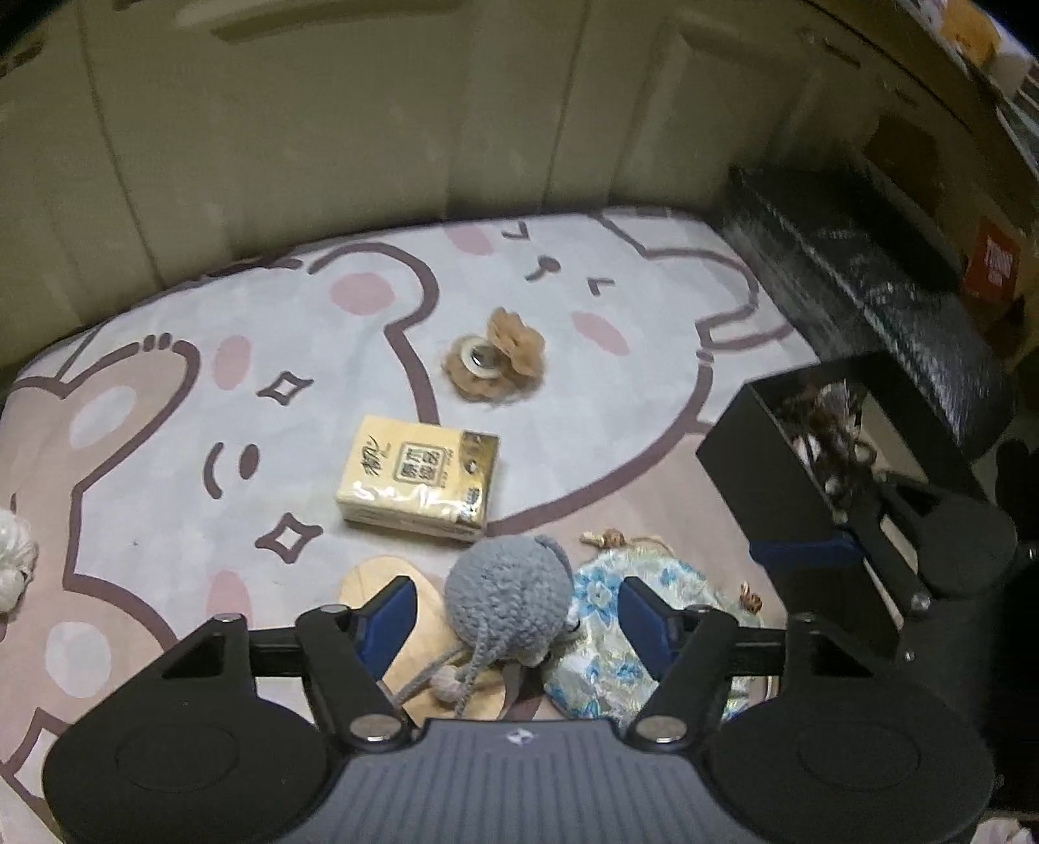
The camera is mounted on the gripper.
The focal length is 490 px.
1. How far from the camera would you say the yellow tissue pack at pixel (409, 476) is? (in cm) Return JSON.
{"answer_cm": 22.9}
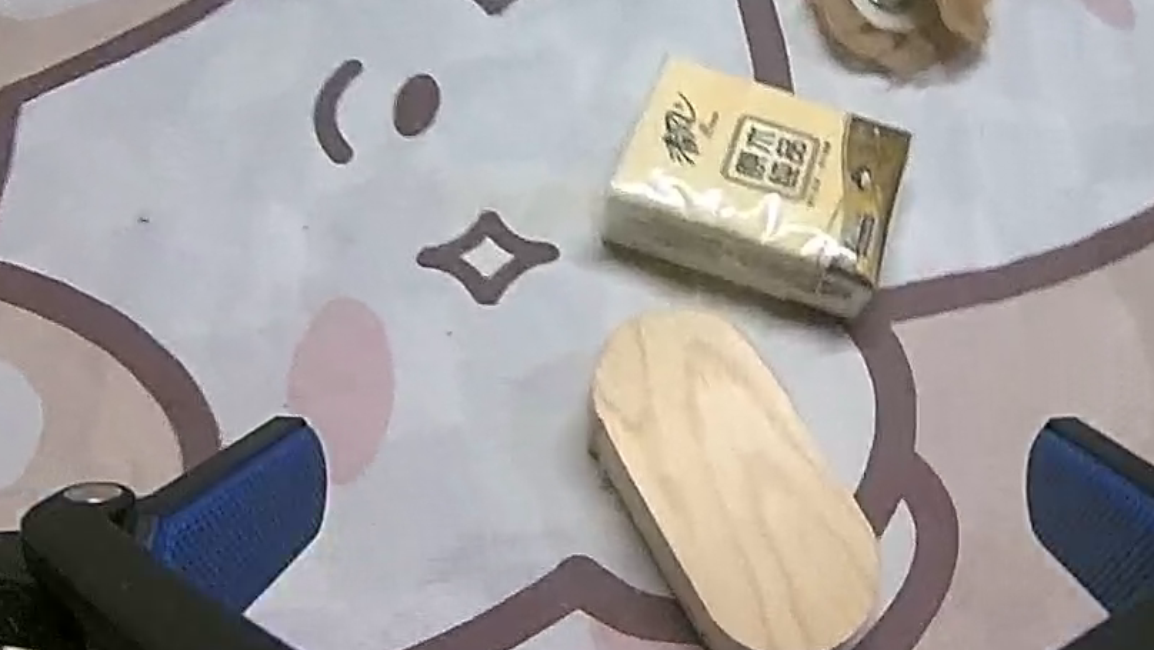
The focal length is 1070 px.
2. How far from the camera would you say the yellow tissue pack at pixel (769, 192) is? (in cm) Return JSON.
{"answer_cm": 27.6}
